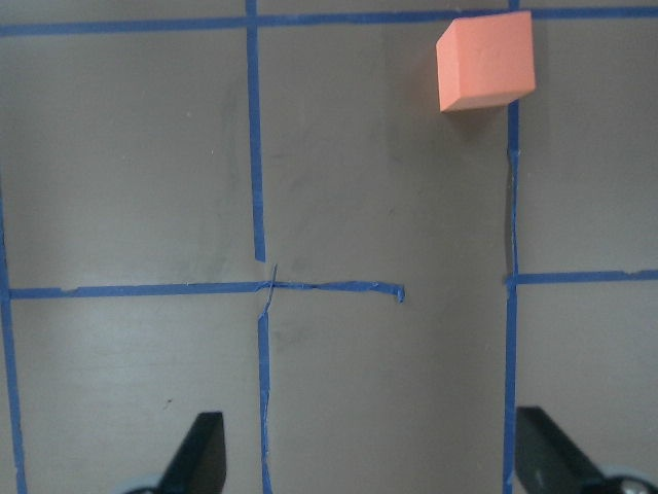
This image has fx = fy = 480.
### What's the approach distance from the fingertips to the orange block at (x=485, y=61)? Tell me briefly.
23.3 cm ahead.

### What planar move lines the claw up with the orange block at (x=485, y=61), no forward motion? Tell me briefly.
Just 10.7 cm to the right and 18.1 cm up.

